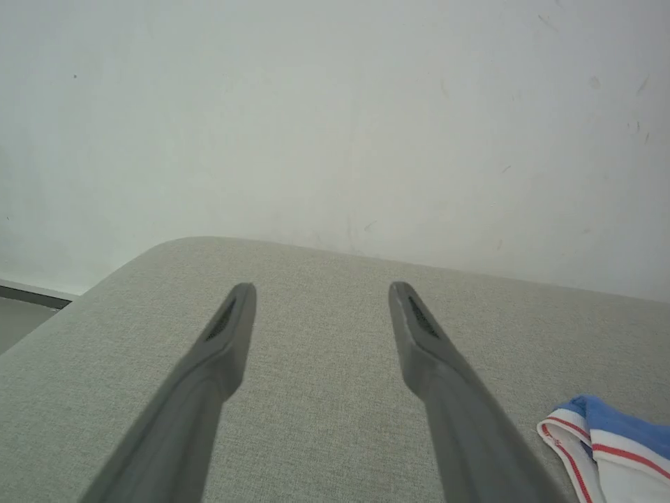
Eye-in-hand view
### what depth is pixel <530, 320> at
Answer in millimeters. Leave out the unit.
364

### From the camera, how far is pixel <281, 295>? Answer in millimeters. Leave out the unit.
397

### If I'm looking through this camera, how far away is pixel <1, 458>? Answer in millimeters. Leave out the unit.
233

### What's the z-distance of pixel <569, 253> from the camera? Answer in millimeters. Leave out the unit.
585

